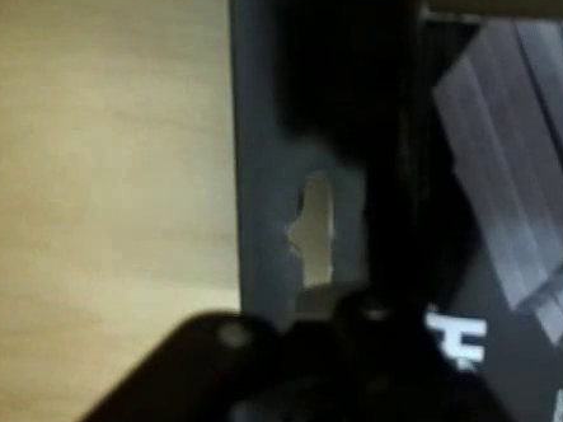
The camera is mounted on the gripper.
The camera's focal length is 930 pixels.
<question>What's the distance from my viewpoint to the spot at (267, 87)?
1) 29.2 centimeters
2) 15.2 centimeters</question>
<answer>2</answer>
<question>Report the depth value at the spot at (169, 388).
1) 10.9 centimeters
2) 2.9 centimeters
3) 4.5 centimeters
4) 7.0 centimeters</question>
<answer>1</answer>
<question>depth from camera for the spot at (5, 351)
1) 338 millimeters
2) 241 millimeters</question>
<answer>2</answer>
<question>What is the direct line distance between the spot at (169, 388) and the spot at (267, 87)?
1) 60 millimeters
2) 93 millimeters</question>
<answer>1</answer>
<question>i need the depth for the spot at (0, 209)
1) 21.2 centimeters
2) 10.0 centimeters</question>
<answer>1</answer>
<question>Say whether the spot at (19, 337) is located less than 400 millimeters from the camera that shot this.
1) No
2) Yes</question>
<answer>2</answer>
